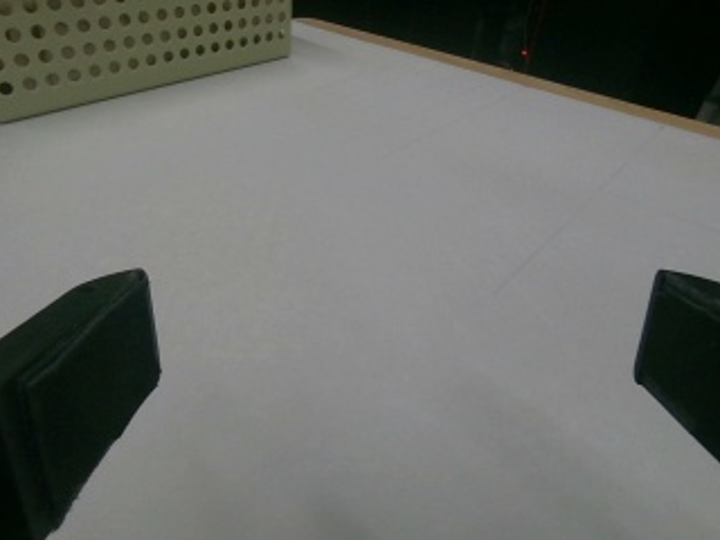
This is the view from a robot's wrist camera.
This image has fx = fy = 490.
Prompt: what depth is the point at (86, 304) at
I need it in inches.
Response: About 2.9 inches from the camera.

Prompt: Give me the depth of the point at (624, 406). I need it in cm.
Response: The camera is 17.6 centimeters from the point at (624, 406).

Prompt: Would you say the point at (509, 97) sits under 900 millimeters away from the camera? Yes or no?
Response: yes

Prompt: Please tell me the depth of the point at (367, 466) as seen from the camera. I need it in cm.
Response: The depth is 15.2 centimeters.

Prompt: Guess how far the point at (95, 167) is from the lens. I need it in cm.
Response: It's 28.7 centimeters away.

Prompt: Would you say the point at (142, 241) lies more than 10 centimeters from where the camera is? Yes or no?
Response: yes

